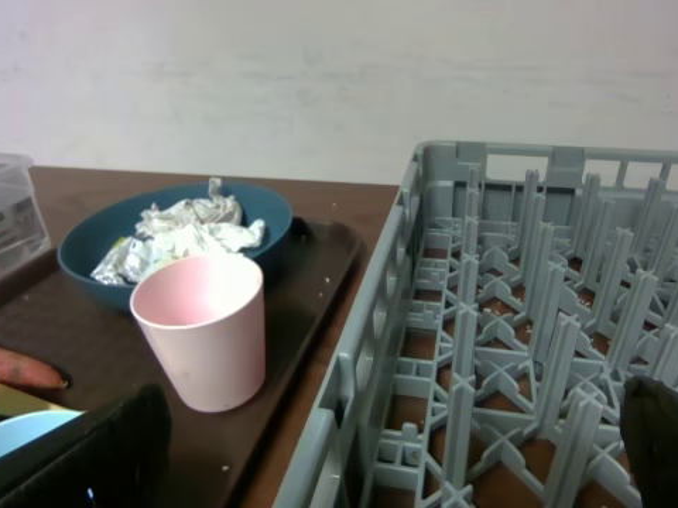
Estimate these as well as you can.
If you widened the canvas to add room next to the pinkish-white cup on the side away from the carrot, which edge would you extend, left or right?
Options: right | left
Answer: right
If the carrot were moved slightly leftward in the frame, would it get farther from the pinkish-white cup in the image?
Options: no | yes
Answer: yes
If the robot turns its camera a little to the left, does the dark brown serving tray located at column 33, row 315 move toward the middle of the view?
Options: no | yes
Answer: yes
